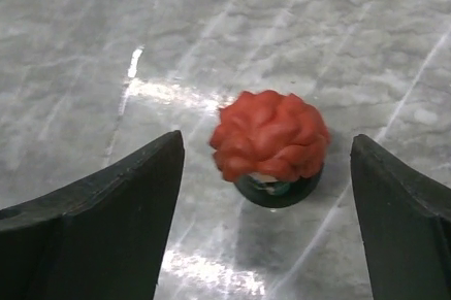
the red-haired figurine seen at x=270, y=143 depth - 14.1 centimetres
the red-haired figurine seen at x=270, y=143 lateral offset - right by 0.3 centimetres
